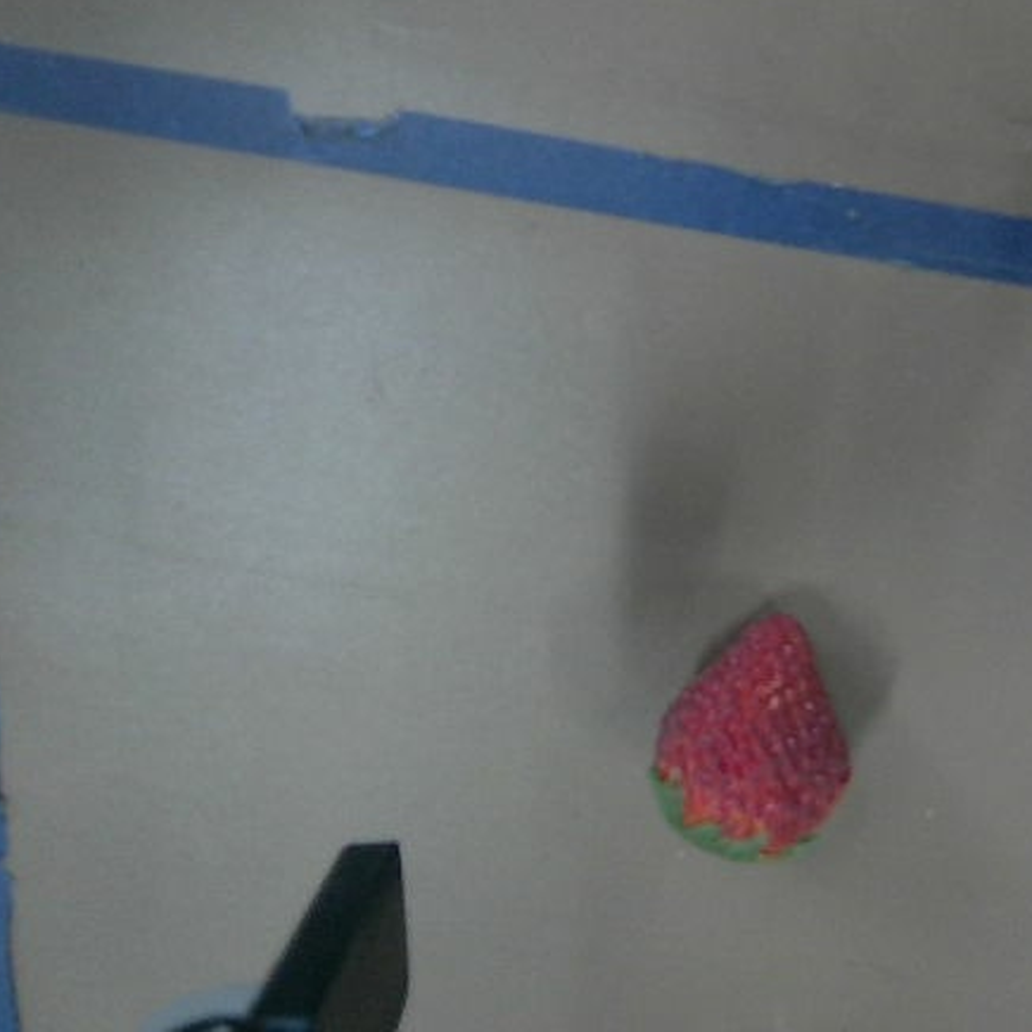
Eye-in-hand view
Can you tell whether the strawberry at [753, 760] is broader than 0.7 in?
Yep
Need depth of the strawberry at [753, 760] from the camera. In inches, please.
6.7 in
